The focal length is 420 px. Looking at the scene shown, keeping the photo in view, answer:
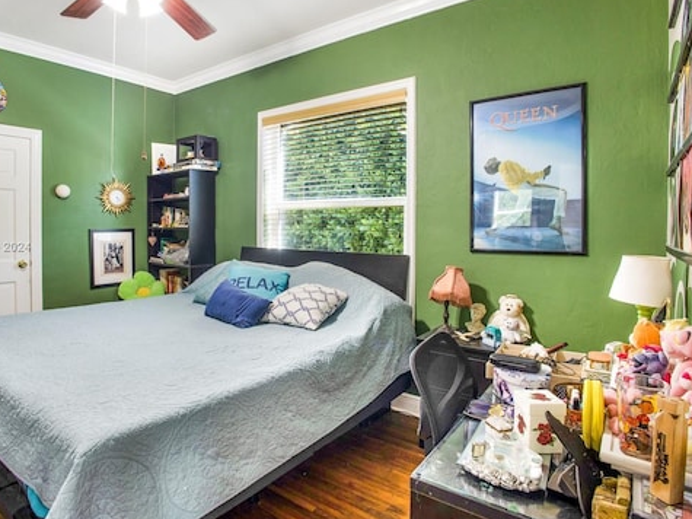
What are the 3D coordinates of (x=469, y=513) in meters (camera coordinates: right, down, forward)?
(0.28, 0.59, 1.02)

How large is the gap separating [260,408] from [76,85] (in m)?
3.74

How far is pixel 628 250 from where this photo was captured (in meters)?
2.37

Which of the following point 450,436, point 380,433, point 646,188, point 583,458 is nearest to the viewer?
point 583,458

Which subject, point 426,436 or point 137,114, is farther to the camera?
point 137,114

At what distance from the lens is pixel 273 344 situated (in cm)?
219

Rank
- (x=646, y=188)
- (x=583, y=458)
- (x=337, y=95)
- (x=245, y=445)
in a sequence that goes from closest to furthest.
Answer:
(x=583, y=458), (x=245, y=445), (x=646, y=188), (x=337, y=95)

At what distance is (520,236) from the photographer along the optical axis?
2.65m

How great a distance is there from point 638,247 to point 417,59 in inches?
70.6

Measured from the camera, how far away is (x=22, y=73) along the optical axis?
3.37m

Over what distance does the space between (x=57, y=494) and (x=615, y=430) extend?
4.89 feet

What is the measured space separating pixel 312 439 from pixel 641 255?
1.81m

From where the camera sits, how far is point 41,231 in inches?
139

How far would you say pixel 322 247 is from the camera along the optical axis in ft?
11.5

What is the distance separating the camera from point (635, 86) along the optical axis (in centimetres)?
233

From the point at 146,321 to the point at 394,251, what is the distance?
178cm

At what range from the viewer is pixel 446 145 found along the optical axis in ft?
9.43

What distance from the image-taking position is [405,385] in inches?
113

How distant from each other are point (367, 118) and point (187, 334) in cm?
205

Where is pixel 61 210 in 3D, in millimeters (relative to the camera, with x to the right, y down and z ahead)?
(-2629, -451, 3674)

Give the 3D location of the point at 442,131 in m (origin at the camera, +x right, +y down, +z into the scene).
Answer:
(0.64, -0.86, 2.89)

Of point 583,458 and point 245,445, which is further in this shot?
point 245,445

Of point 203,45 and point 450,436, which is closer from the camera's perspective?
point 450,436
